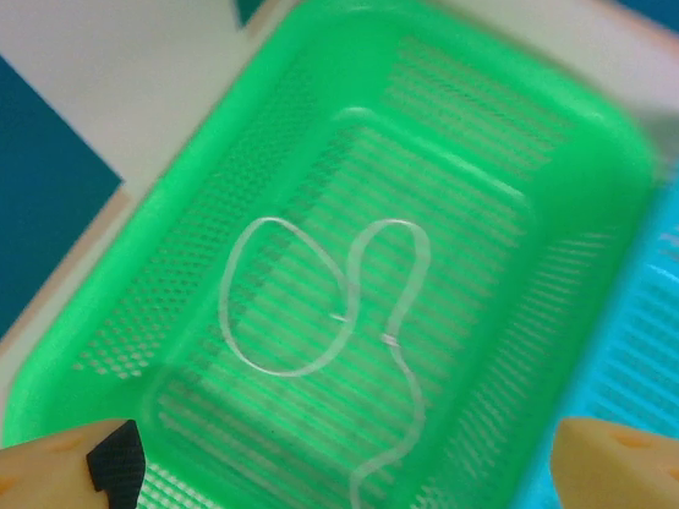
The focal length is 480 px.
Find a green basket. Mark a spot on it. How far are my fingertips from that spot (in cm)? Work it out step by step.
Where the fingertips would meet: at (346, 442), depth: about 9.4 cm
Green basket: at (315, 70), depth: about 33.3 cm
Forward = object depth - fingertip depth = 33.3 - 9.4 = 23.9 cm
Right of the fingertips: about -1.8 cm
Down from the fingertips: about -16.9 cm
Total distance = sqrt(forward^2 + right^2 + down^2) = sqrt(23.9^2 + (-1.8)^2 + (-16.9)^2) = 29.3 cm
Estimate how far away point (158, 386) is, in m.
0.334
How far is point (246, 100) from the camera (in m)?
0.290
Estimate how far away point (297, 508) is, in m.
0.324
